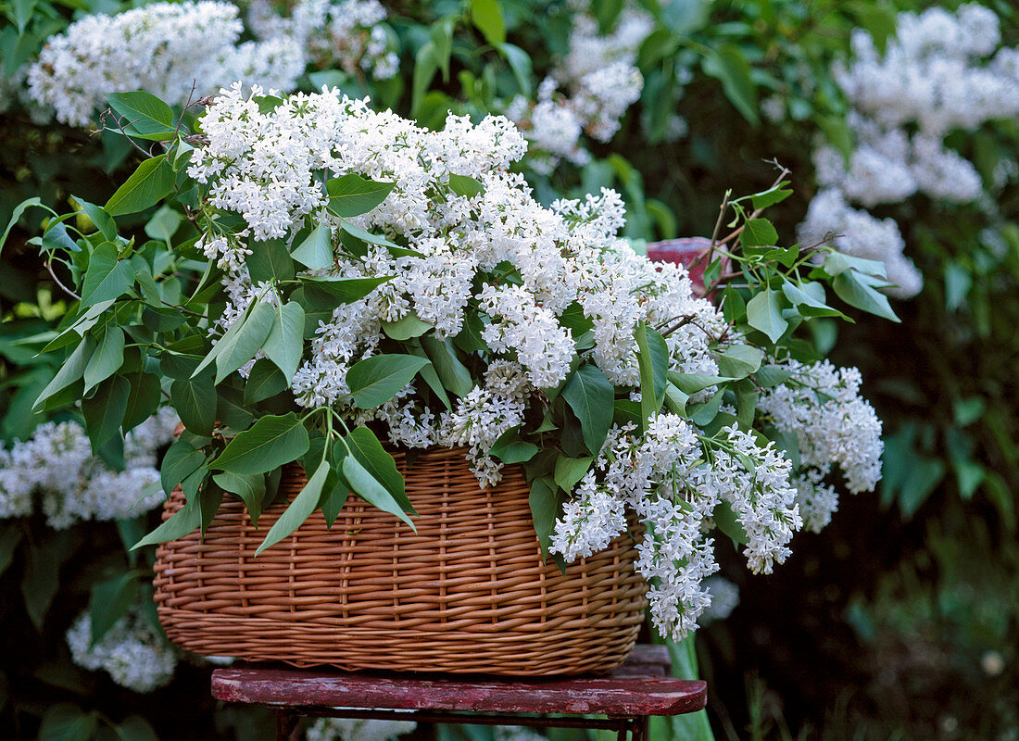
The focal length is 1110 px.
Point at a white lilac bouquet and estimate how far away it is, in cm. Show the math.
Pixel: (451, 339)
Opposite edges: (36, 242), (879, 432)
Apparent size = √((879 − 36)² + (432 − 242)²) = 864 px
True size ≈ 71.5 cm
Depth = focal length × true size ÷ apparent size = 1110 × 71.5 ÷ 864 = 91.9 cm
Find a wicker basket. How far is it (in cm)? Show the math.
Pixel: (404, 587)
Opposite edges: (159, 579), (644, 591)
Apparent size = √((644 − 159)² + (591 − 579)²) = 485 px
True size ≈ 40.9 cm
Depth = focal length × true size ÷ apparent size = 1110 × 40.9 ÷ 485 = 93.6 cm
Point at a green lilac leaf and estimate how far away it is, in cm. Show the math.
Pixel: (265, 445)
Opposite edges: (212, 467), (306, 429)
Apparent size = √((306 − 212)² + (467 − 429)²) = 101 px
True size ≈ 7.7 cm
Depth = focal length × true size ÷ apparent size = 1110 × 7.7 ÷ 101 = 84.6 cm
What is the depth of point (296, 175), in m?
0.886
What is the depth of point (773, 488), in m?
0.902
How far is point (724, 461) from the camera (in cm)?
90.8
